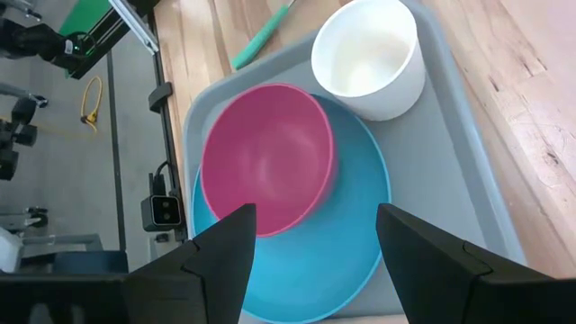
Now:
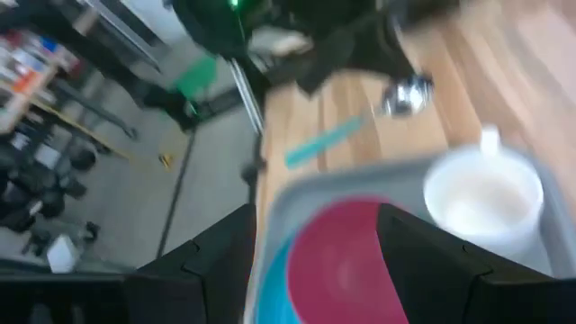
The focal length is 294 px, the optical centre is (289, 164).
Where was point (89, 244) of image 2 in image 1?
[40, 228]
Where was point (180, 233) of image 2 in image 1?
[133, 192]
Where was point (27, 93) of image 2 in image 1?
out of view
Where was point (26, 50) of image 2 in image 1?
out of view
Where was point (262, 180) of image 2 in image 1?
[171, 102]
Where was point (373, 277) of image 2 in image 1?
[289, 163]
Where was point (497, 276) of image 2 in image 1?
on the gripper
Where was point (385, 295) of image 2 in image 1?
[303, 175]
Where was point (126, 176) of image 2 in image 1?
[53, 150]
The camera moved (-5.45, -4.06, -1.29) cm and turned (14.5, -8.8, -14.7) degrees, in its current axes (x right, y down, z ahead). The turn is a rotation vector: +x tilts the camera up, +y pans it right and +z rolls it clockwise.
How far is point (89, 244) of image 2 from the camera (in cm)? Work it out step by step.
In image 1: (40, 228)
Lens distortion: small
Without the rotation = (40, 228) rotated by (-14.5, 8.8, 14.7) degrees = (81, 240)
Shift in x = 81 - 89 = -8 px, too small to triangulate
Depth ≈ 266.2 cm
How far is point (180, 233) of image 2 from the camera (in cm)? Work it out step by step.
In image 1: (133, 192)
Lens distortion: small
Without the rotation = (133, 192) rotated by (-14.5, 8.8, 14.7) degrees = (171, 230)
Shift in x = 171 - 180 = -9 px, too small to triangulate
Depth ≈ 202.9 cm
